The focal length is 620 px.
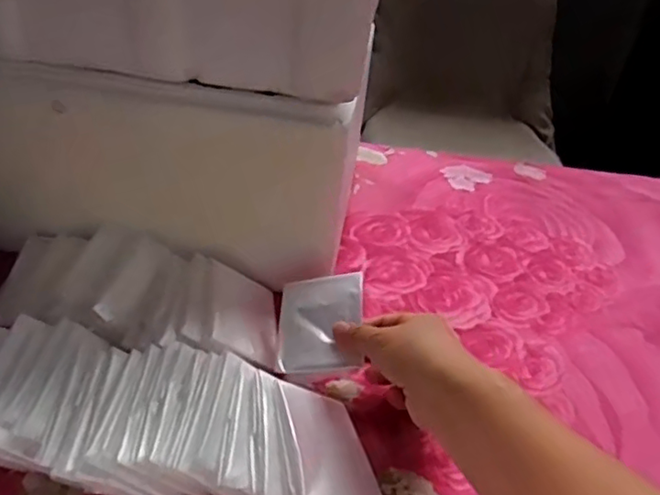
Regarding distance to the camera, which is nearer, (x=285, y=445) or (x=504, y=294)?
(x=285, y=445)

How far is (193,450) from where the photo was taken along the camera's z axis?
0.35 m

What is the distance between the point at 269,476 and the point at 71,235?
0.854 ft

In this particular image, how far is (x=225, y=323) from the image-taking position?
445 millimetres

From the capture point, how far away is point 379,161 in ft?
2.41

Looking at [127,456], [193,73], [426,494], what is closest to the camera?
[127,456]

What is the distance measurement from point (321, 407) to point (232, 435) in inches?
2.72

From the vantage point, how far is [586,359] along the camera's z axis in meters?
0.50

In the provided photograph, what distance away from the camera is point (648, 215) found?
2.244 feet

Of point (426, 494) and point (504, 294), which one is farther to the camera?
point (504, 294)

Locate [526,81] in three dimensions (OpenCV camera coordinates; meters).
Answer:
(0.416, -0.352, 1.310)

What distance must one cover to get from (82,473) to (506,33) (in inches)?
48.07

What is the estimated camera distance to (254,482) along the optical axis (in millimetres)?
351

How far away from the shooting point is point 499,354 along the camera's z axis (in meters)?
0.50

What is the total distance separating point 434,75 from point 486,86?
116mm

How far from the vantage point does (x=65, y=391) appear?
0.38 metres

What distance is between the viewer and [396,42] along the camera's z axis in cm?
137.0

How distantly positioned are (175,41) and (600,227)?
47.2 centimetres

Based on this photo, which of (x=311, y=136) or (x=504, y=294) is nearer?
(x=311, y=136)

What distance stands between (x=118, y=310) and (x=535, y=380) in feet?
1.04

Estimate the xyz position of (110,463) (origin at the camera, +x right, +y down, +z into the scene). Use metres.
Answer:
(-0.122, 0.120, 0.343)

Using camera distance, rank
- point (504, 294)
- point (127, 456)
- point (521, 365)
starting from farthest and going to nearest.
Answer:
point (504, 294)
point (521, 365)
point (127, 456)

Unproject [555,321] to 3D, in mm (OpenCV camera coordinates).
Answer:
(195, 64, 536)
